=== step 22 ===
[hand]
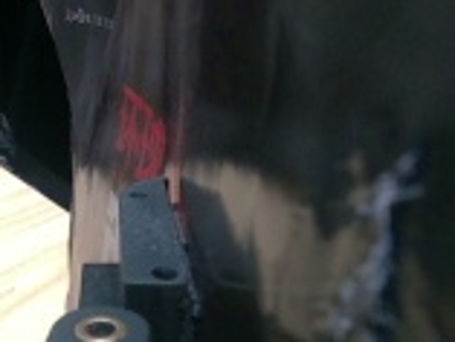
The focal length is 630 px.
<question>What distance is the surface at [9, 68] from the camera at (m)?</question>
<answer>1.693</answer>
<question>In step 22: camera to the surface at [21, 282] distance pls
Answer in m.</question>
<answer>0.526</answer>
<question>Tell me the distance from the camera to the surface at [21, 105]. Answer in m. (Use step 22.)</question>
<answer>1.677</answer>
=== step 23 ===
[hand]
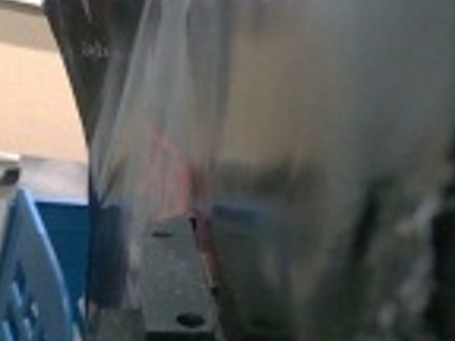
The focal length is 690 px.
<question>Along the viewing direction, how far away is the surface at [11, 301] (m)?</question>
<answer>0.244</answer>
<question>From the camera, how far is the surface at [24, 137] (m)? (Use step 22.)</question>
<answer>1.694</answer>
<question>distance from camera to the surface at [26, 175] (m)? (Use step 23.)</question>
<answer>2.116</answer>
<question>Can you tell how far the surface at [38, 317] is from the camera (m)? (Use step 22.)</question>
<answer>0.499</answer>
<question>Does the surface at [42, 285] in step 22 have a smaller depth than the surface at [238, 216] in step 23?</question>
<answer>no</answer>
